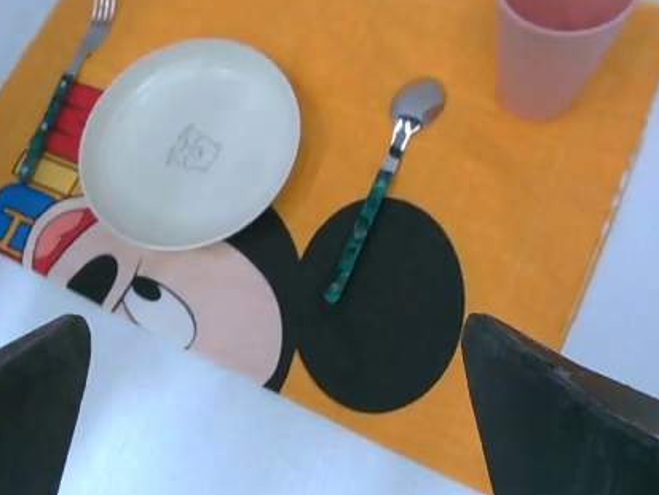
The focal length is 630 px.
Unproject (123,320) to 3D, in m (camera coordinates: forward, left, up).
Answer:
(0.507, 0.170, -0.060)

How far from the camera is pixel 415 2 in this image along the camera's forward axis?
1.845 feet

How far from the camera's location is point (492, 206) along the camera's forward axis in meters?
0.489

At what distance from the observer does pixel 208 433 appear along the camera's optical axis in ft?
1.533

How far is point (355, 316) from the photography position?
47.8 centimetres

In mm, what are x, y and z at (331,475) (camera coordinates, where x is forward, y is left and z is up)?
(446, -1, -162)

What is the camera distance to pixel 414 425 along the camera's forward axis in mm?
447

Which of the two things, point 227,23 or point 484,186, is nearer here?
point 484,186

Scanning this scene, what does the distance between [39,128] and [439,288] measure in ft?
1.309

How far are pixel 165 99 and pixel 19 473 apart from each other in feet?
1.631

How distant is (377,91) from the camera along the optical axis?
21.16 inches

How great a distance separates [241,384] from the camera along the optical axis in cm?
47.6

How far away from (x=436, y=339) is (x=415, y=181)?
0.419 ft

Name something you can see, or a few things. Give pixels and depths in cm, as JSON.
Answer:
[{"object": "plate", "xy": [190, 142], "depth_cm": 54.6}, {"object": "spoon", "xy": [378, 190], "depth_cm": 50.2}, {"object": "cup", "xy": [562, 15], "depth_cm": 46.7}]

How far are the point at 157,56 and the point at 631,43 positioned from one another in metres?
0.403

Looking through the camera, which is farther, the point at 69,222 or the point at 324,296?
the point at 69,222

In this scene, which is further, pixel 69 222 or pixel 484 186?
pixel 69 222

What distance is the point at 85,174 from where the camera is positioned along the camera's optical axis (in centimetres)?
53.1
